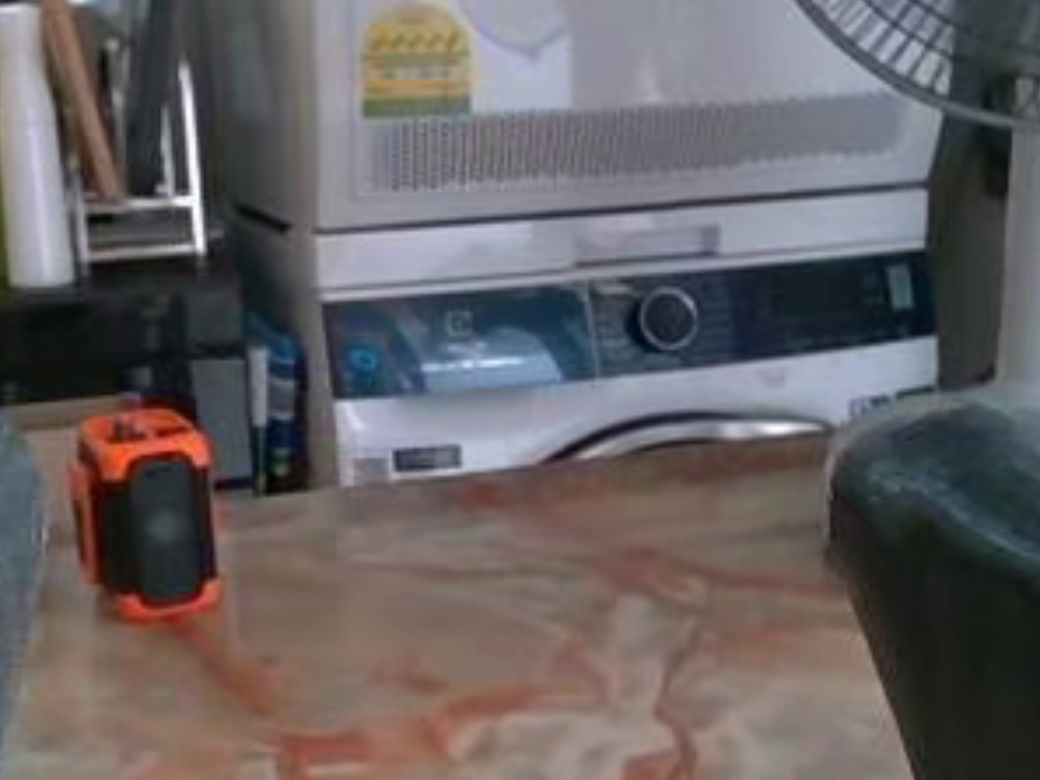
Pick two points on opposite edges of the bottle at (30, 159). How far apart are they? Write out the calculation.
True size ≈ 23.0 cm
Opposite edges: (16, 3), (43, 289)
Size in the image = √((43 - 16)² + (289 - 3)²) = 287 px
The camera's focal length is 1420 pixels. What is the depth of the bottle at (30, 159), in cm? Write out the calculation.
Depth = focal length × true size / size in the image = 1420 × 23.0 / 287 = 113.8 cm
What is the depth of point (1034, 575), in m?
0.077
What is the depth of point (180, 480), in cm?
70.5
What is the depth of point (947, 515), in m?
0.089
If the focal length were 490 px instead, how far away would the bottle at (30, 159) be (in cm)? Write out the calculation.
Depth = focal length × true size / size in the image = 490 × 23.0 / 287 = 39.3 cm
